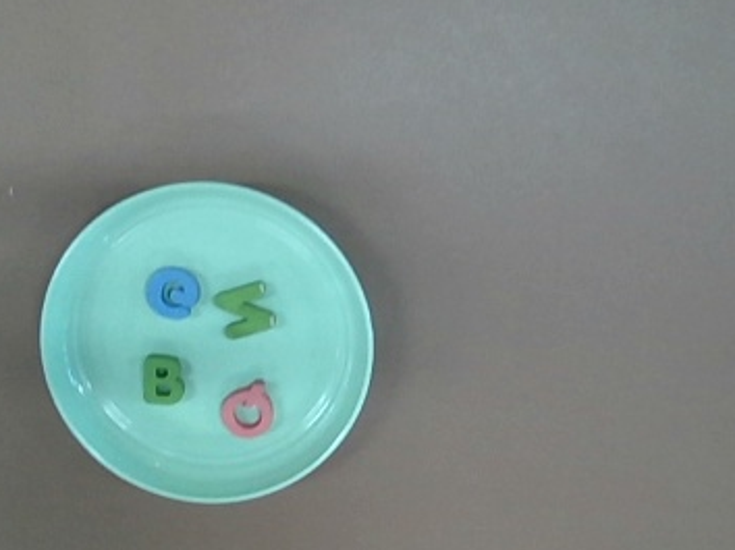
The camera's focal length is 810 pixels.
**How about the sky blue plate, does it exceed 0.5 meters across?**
no

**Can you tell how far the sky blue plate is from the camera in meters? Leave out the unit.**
0.495

